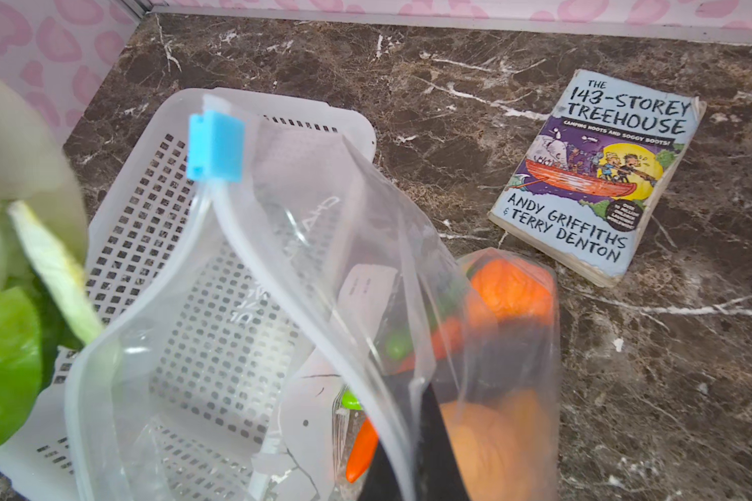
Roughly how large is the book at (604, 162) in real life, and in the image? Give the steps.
Real span ≈ 20.1 cm
Edge pixels: (549, 255), (649, 88)
Span in the image = √((649 − 549)² + (255 − 88)²) = 195 px
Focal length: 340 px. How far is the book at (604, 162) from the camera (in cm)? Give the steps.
Depth = focal length × real span / span in the image = 340 × 20.1 / 195 = 35.0 cm
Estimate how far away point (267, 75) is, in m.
0.516
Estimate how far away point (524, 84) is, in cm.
42.5
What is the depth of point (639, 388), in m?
0.298
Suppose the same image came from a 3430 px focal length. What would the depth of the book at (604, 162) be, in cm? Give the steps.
Depth = focal length × real span / span in the image = 3430 × 20.1 / 195 = 353.6 cm
